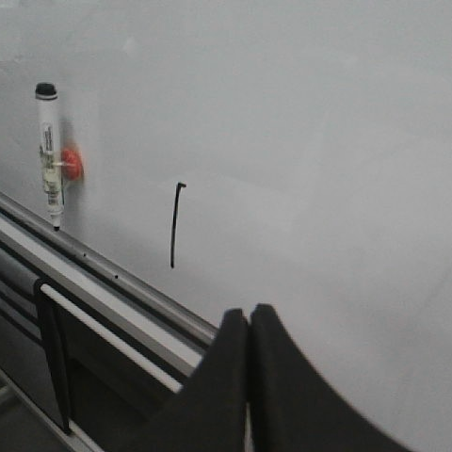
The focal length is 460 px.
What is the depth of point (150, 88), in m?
0.315
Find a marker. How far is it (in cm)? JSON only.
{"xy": [45, 91], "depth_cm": 36.1}
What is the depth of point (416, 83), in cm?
20.7
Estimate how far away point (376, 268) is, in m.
0.254
